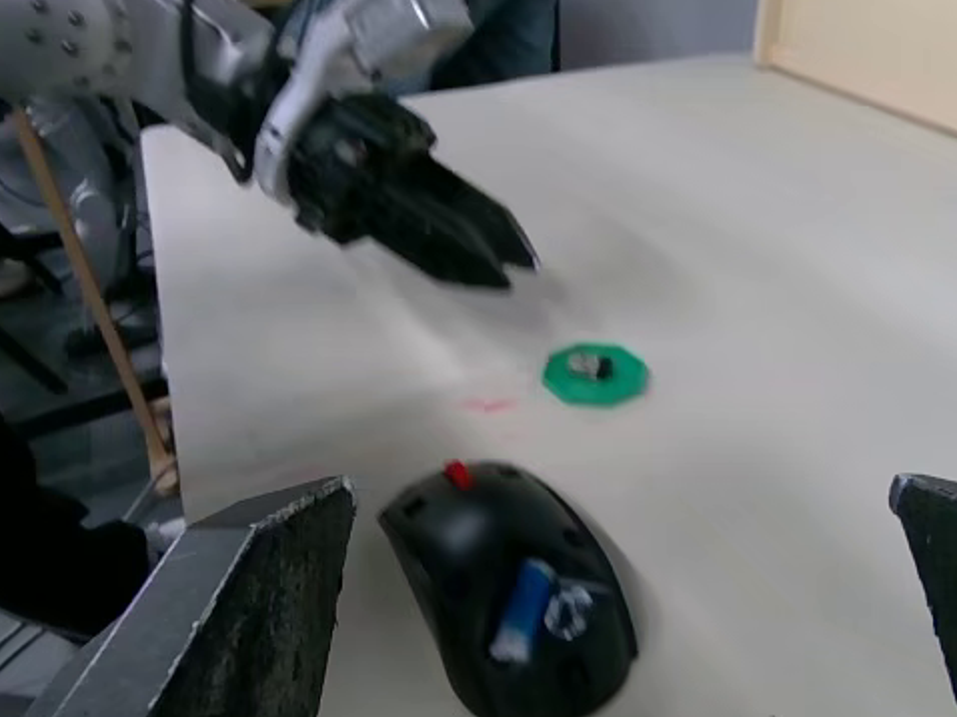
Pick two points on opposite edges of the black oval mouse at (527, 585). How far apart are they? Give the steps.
Physical size: about 5.8 cm
Endpoints: (431, 627), (603, 552)
Apparent size = sqrt((603 - 431)^2 + (627 - 552)^2) = 188 px
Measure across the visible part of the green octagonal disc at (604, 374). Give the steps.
Physical size: about 4.7 cm
Endpoints: (543, 374), (647, 374)
Apparent size = 647 - 543 = 104 px
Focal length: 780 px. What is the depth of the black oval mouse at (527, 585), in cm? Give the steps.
Distance = focal length * physical size / apparent size = 780 * 5.8 / 188 = 24.1 cm
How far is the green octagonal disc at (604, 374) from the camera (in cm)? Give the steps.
Distance = focal length * physical size / apparent size = 780 * 4.7 / 104 = 35.2 cm
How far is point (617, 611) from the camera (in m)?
0.230
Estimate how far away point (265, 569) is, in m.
0.074
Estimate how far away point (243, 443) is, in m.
0.330
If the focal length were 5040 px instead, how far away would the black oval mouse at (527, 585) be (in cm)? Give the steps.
Distance = focal length * physical size / apparent size = 5040 * 5.8 / 188 = 155.5 cm
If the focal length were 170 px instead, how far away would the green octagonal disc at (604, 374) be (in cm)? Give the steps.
Distance = focal length * physical size / apparent size = 170 * 4.7 / 104 = 7.7 cm
